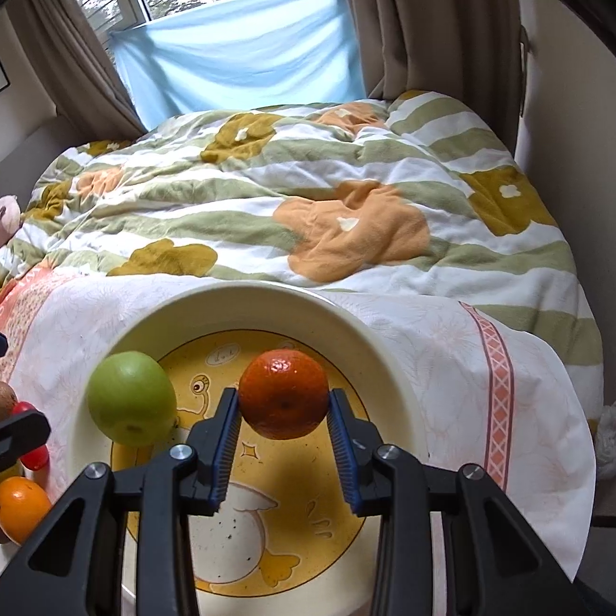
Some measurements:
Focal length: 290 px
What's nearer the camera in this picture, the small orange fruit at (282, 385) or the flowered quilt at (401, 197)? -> The small orange fruit.
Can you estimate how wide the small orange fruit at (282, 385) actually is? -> 3.5 cm.
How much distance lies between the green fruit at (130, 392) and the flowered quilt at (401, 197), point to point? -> 51.7 cm.
